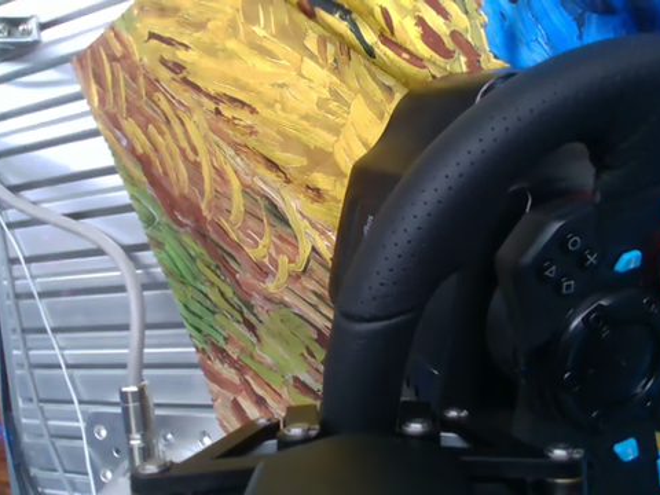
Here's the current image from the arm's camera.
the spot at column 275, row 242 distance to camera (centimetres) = 54.6
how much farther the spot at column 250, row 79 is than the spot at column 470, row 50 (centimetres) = 11.0
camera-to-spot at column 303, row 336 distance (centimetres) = 53.6
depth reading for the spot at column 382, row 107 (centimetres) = 48.9
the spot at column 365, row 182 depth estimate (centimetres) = 41.4
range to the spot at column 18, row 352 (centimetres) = 72.4
